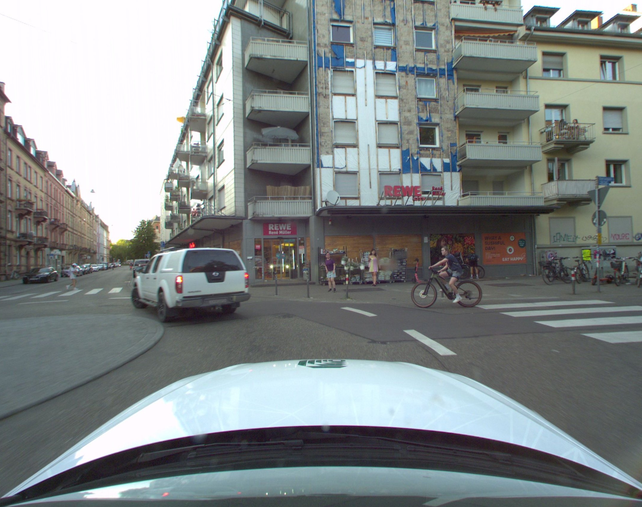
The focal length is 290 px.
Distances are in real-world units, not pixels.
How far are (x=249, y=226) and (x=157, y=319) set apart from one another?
8933mm

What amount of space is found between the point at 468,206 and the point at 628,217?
481 inches

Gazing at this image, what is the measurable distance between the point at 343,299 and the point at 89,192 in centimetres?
2937

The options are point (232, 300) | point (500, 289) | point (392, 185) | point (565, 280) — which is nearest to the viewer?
point (232, 300)

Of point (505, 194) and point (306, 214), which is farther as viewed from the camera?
point (505, 194)

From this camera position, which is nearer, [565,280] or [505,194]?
[565,280]

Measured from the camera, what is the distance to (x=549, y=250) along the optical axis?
16.5 m

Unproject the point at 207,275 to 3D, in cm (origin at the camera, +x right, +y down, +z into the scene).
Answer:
(-257, 49, 655)

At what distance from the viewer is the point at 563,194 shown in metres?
16.0

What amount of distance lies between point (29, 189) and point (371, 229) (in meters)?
45.7

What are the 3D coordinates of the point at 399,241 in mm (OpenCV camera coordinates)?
(4204, -637, 15548)

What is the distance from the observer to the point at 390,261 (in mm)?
14429

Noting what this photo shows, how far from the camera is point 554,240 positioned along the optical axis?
55.8 feet

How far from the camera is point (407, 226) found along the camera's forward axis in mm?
15606

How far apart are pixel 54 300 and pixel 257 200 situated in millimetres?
9948

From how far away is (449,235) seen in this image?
15918 mm

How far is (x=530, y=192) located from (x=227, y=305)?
703 inches

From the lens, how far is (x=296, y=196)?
15.1 meters

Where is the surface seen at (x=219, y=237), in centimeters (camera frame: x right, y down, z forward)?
(-706, -110, 1991)

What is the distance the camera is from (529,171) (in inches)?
663

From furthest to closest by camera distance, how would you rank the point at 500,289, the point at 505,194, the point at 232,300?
the point at 505,194
the point at 500,289
the point at 232,300

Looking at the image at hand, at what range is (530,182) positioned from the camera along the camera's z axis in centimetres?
1682

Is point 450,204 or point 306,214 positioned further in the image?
point 450,204
